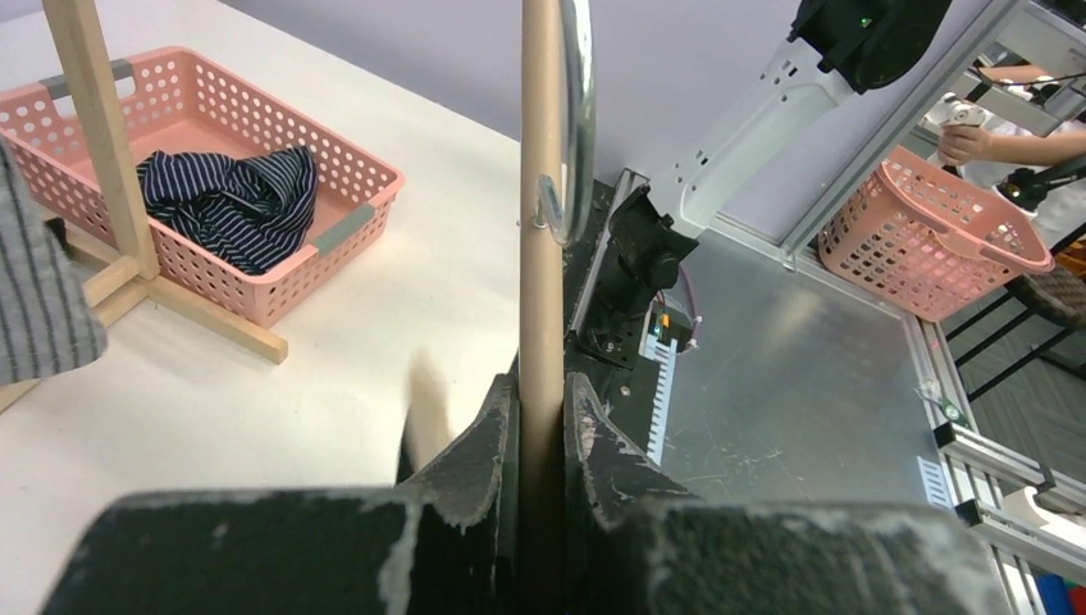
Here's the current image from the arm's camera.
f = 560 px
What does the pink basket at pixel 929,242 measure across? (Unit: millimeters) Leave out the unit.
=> 251
